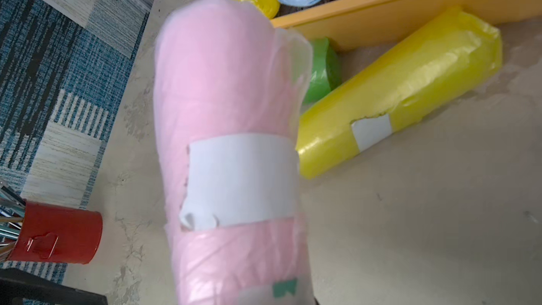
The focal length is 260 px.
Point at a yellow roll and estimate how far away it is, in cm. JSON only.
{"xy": [447, 58], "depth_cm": 15.7}
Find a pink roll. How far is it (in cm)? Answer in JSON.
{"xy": [233, 67], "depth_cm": 7.5}
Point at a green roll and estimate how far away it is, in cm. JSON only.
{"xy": [325, 69], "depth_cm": 21.8}
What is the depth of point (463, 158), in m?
0.173
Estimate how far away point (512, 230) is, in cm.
15.0
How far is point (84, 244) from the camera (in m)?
0.449
